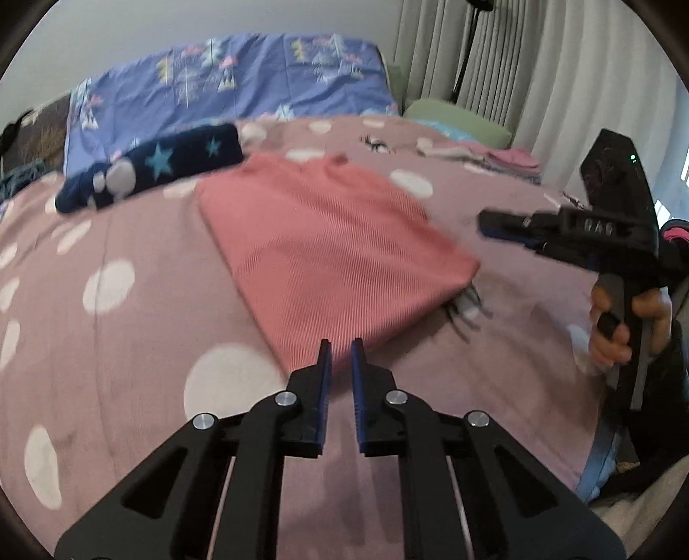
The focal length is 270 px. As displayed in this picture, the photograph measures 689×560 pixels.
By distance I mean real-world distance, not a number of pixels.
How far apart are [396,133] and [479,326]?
718mm

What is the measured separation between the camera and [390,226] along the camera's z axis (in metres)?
0.225

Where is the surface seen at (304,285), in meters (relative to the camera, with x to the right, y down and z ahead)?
(-0.025, 0.003, 0.168)

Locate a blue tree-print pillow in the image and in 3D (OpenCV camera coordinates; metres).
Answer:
(232, 81), at (-0.442, -0.780, 0.754)

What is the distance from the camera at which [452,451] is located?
0.199 feet

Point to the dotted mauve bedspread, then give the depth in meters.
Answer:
(128, 344), 0.147 meters

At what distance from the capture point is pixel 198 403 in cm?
13.3

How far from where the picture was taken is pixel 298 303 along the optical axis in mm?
160

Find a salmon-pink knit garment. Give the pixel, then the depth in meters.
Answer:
(327, 249), 0.188 meters

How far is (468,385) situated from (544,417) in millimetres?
74

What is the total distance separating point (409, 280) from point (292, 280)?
0.274ft

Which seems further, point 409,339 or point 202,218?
point 202,218

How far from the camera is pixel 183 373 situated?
145 mm

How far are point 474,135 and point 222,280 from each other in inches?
42.29

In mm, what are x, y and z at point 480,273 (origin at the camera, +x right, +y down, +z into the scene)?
(137, -7, 243)

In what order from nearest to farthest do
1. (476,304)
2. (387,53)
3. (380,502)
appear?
(380,502) → (476,304) → (387,53)

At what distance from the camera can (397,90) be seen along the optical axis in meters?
1.171

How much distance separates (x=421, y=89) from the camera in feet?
3.939

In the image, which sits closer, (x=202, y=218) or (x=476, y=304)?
(x=476, y=304)

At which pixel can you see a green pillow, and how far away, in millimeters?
(456,118), 934 millimeters

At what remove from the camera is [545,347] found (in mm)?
184
